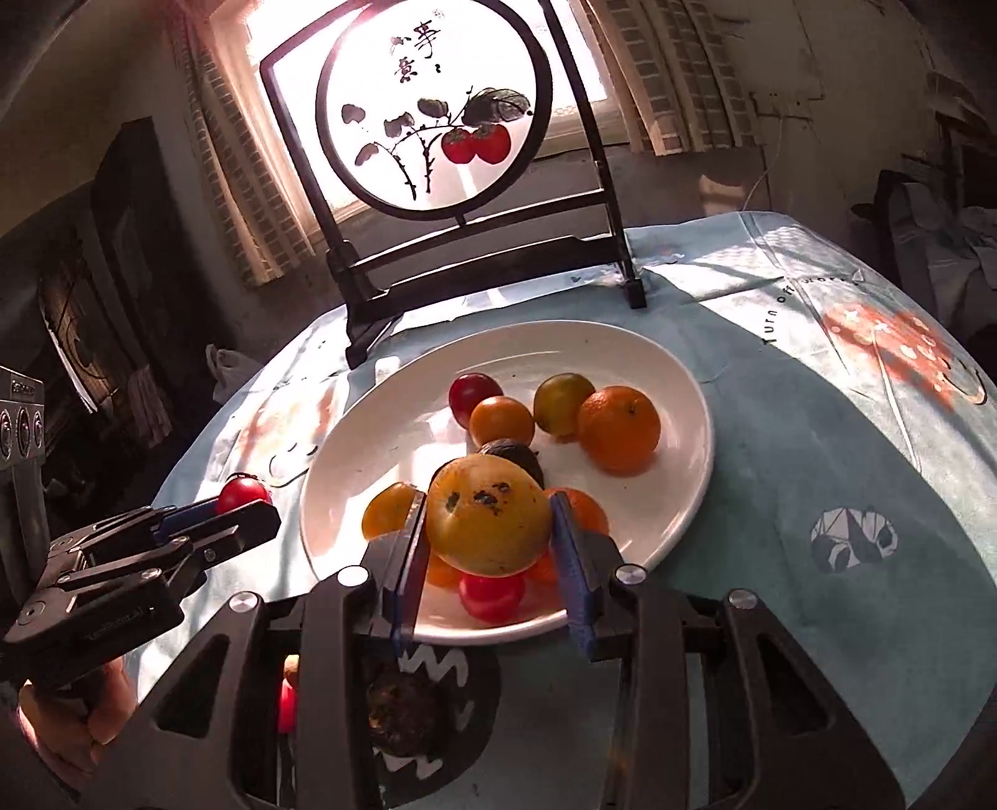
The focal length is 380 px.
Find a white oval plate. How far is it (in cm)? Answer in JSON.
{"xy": [399, 431], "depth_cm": 29.7}
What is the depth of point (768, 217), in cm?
41.4
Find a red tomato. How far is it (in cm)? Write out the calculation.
Pixel: (468, 389)
Endpoints: (452, 412), (490, 377)
Size in pixels = √((490 − 452)² + (412 − 377)²) = 52 px
Physical size ≈ 3.5 cm
Distance = focal length × physical size ÷ size in pixels = 380 × 3.5 ÷ 52 = 25.6 cm
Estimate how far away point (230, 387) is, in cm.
103.0
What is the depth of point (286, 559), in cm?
23.1
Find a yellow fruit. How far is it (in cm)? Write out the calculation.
Pixel: (486, 510)
Endpoints: (427, 512), (551, 519)
Size in pixels = √((551 − 427)² + (519 − 512)²) = 124 px
Physical size ≈ 3.5 cm
Distance = focal length × physical size ÷ size in pixels = 380 × 3.5 ÷ 124 = 10.7 cm
